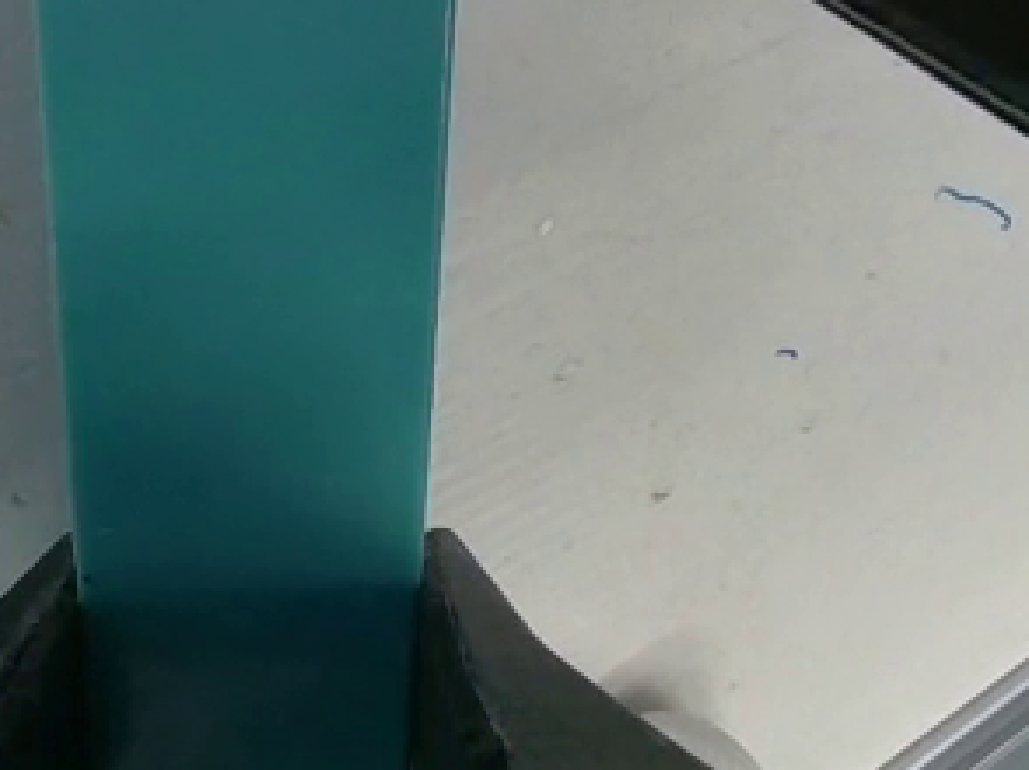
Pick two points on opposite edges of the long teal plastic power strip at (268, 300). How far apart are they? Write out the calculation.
Actual size: about 3.0 cm
Edge pixels: (61, 300), (435, 300)
Apparent size = 435 - 61 = 374 px
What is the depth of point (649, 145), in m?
0.19
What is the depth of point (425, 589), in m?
0.12
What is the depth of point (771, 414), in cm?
23.0
